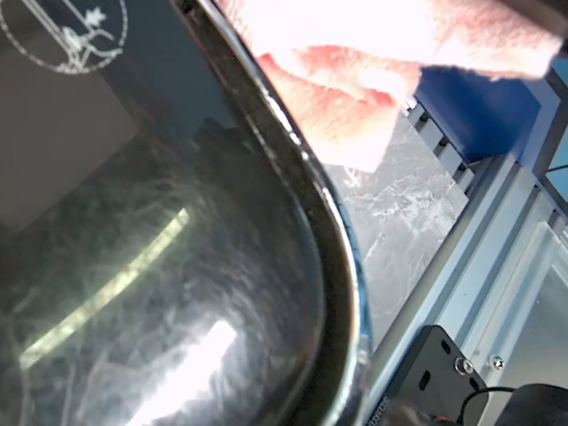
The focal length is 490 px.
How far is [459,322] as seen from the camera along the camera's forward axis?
478 mm

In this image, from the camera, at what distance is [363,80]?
17.6 centimetres

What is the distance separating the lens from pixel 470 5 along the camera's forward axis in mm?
158

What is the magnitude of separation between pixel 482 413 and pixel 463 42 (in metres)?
0.325

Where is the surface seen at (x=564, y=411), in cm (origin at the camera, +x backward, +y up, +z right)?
(-31.5, -9.2, 13.4)

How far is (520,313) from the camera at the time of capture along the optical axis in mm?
525

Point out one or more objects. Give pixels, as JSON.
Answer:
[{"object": "black coffee machine", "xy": [36, 208]}]

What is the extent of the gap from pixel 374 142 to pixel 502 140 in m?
0.421

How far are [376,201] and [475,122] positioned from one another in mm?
184

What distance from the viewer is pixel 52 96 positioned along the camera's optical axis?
71 mm

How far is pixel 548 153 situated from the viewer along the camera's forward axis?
1.839 feet

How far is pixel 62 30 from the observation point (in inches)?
2.92

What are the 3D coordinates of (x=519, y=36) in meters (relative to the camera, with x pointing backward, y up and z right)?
(-0.161, 0.048, 0.064)

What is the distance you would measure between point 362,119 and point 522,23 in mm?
53

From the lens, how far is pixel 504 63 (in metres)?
0.166
